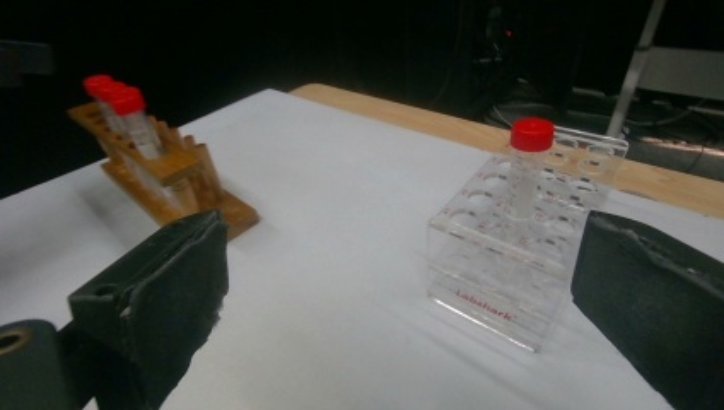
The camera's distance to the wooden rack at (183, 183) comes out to 29.6 cm.
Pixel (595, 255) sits 8.0 cm from the camera.
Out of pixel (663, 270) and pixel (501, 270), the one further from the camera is pixel (501, 270).
